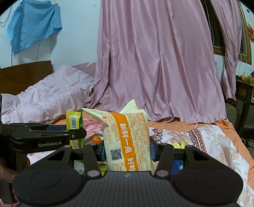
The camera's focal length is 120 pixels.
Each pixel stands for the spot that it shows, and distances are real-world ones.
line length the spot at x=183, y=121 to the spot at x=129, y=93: 46.4 centimetres
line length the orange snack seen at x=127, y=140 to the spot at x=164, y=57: 84.3 centimetres
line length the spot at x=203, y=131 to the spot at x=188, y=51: 61.7 centimetres
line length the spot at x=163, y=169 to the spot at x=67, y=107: 84.3 centimetres
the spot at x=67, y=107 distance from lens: 76.7 centimetres
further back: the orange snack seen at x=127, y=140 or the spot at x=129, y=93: The spot at x=129, y=93
